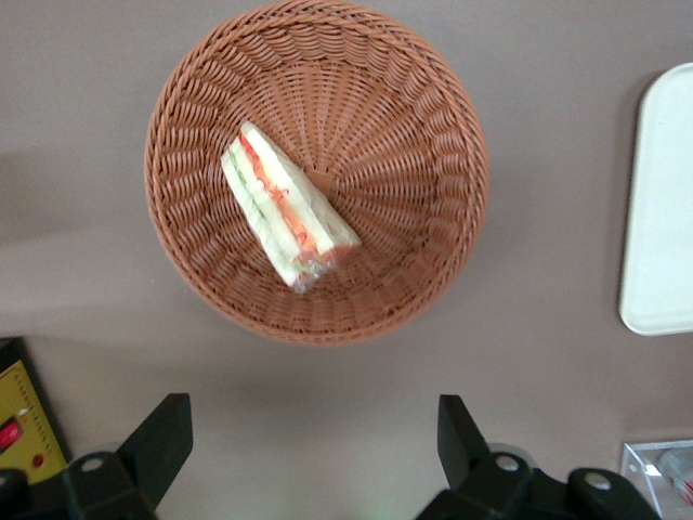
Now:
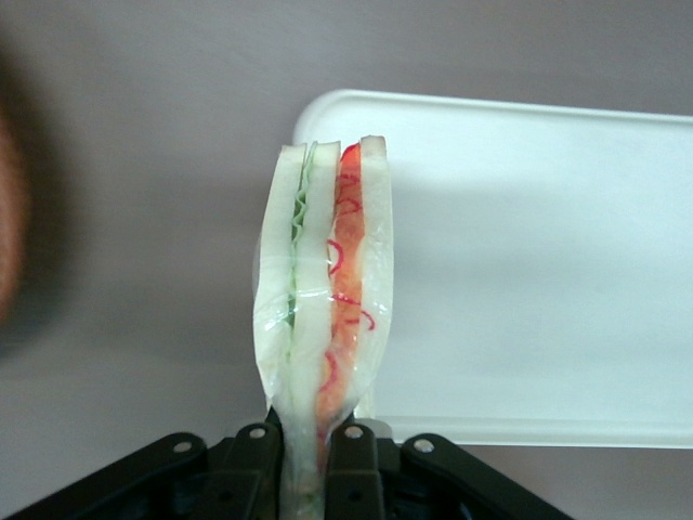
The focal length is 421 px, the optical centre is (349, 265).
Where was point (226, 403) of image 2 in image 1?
[563, 315]
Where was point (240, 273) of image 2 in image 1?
[582, 212]
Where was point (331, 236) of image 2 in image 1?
out of view
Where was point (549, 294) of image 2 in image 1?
out of view
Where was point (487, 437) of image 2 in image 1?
out of view
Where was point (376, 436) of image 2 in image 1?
on the gripper
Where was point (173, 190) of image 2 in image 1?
[539, 159]
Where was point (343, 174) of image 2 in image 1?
out of view
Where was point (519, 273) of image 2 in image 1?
out of view
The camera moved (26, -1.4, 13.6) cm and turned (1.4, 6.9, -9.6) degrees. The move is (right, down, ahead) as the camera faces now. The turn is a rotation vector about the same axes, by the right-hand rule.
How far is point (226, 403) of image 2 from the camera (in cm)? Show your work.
Match in image 1: (563, 315)
Lens distortion: small
Without the rotation = (563, 315) rotated by (-1.4, -6.9, 9.6) degrees = (492, 352)
Parallax in x = 492 - 226 = 266 px
Pixels from centre = 492 - 349 = 143 px
Depth = (focal length * move right - pixels from centre * move ahead) / parallax = (421 * 26 - 143 * 13.6) / 266 = (10946 - 1944.8) / 266 = 9001.2 / 266 = 33.8 cm
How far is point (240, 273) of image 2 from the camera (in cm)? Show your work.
Match in image 1: (582, 212)
Lens distortion: small
Without the rotation = (582, 212) rotated by (-1.4, -6.9, 9.6) degrees = (524, 258)
Parallax in x = 524 - 240 = 284 px
Pixels from centre = 524 - 349 = 175 px
Depth = (focal length * move right - pixels from centre * move ahead) / parallax = (421 * 26 - 175 * 13.6) / 284 = (10946 - 2380) / 284 = 8566 / 284 = 30.2 cm
